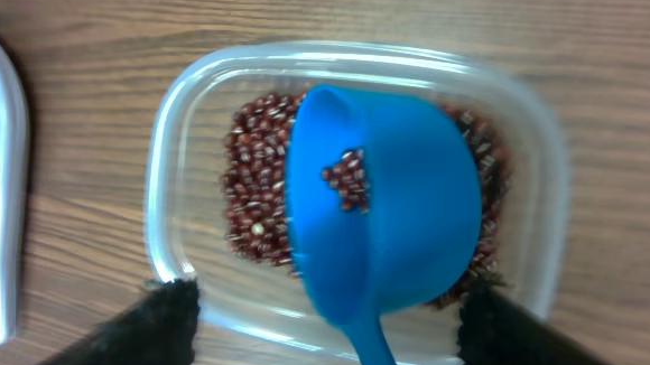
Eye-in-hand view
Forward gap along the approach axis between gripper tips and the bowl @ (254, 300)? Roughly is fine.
About 10 centimetres.
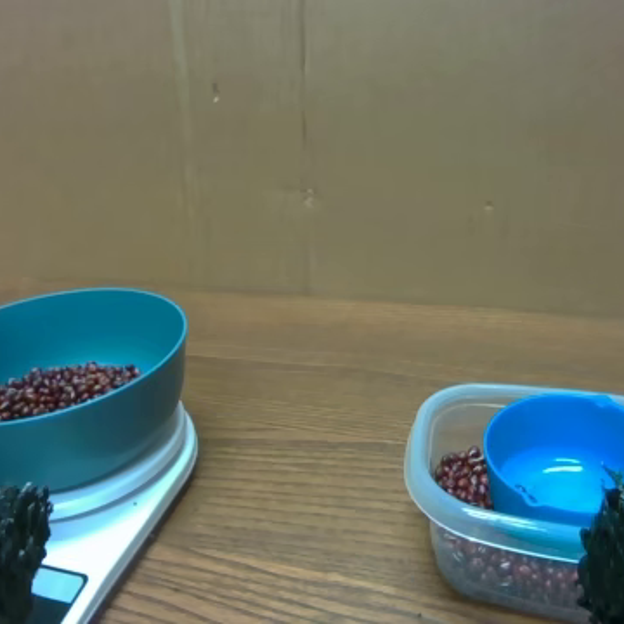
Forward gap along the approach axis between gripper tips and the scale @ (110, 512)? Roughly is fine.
About 17 centimetres.
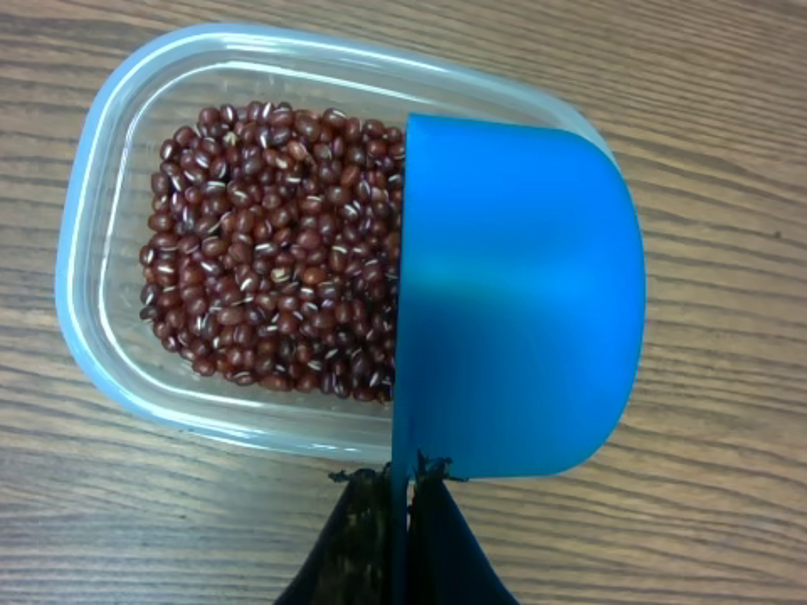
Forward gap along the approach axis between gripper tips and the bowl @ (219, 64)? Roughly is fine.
About 10 centimetres.
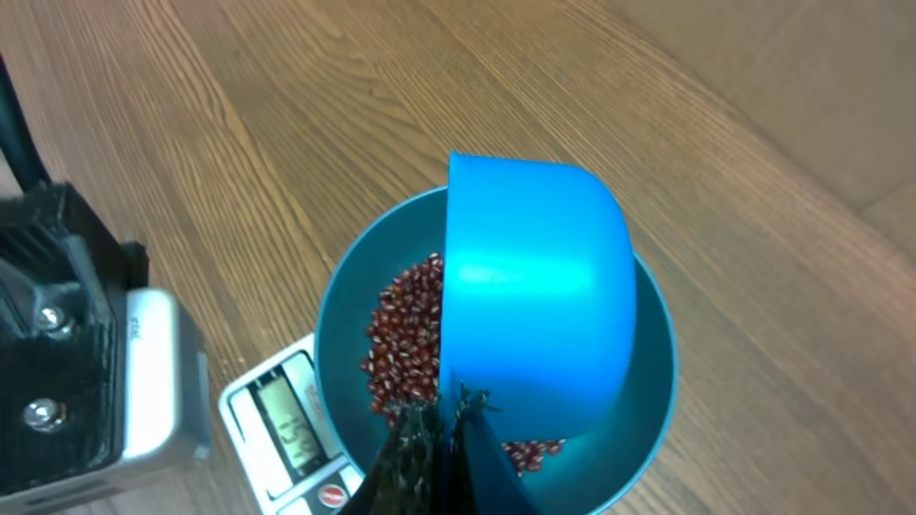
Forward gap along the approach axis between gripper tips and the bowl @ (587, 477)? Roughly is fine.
About 8 centimetres.
